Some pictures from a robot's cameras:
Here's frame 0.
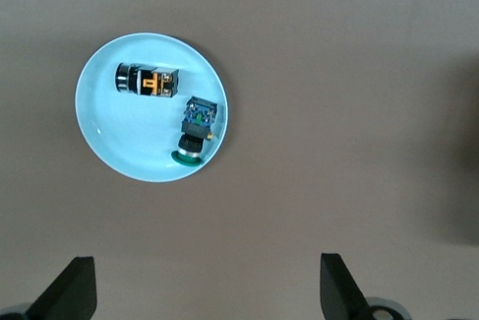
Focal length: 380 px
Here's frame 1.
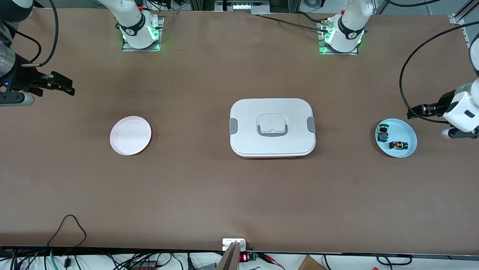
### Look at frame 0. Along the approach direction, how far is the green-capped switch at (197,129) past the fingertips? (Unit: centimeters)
28.5

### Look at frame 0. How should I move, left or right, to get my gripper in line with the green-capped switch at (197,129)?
left

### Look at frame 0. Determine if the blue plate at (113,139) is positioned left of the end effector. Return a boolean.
True

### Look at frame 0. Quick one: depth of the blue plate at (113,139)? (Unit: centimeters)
48.4

